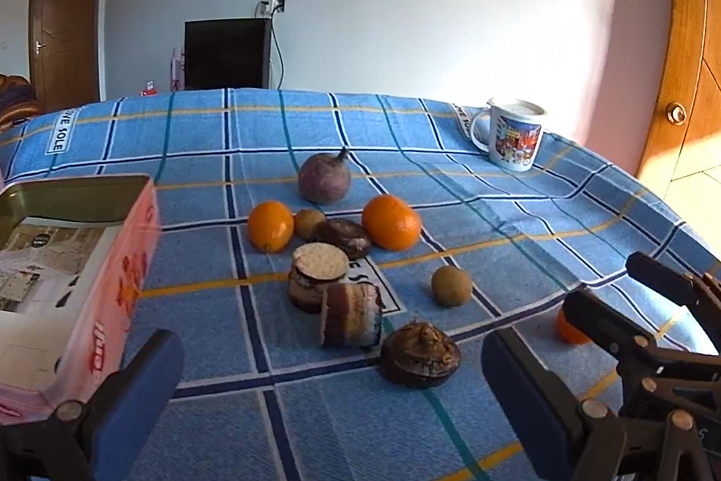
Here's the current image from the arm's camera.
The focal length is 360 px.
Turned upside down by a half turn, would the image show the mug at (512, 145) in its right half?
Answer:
no
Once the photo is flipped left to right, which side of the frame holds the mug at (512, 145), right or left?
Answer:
left
